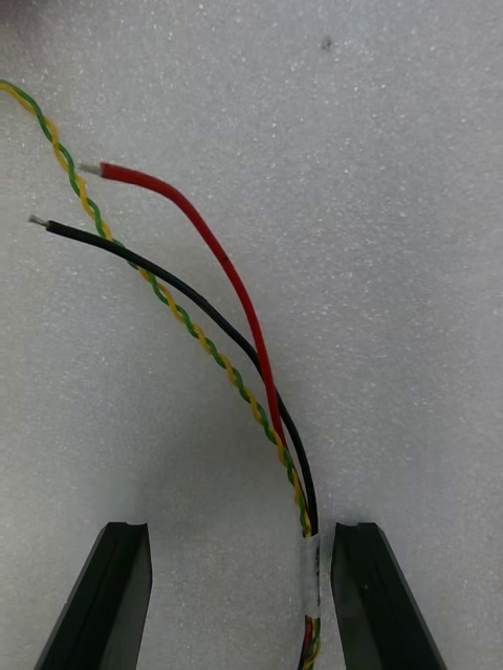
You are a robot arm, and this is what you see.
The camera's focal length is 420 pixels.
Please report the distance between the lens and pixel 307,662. 0.11 m
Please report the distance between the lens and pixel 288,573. 0.11 m
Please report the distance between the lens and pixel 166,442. 0.10 m
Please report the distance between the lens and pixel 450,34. 0.08 m
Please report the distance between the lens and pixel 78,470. 0.10 m
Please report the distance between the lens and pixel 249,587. 0.11 m
